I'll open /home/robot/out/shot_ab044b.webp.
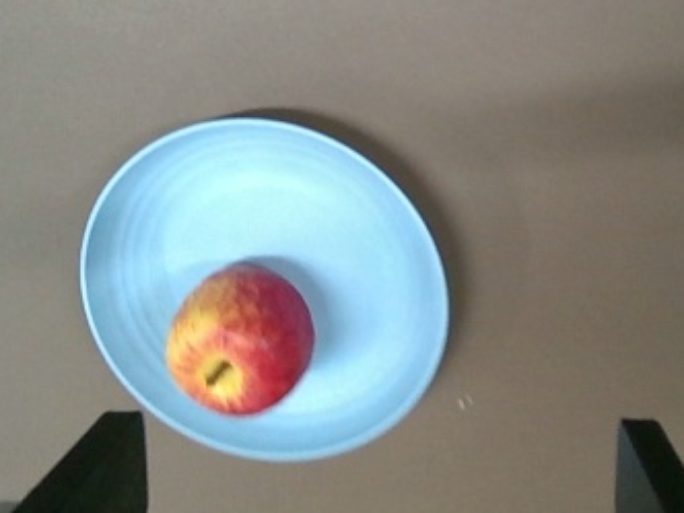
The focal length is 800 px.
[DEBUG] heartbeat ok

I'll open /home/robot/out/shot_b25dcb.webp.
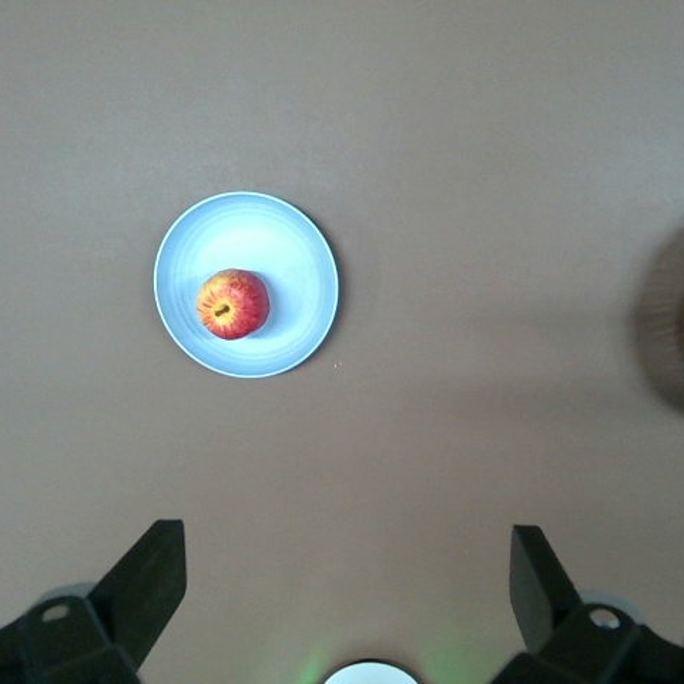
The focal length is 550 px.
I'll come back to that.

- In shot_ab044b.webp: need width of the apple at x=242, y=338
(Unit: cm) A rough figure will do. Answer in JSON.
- {"answer_cm": 7}
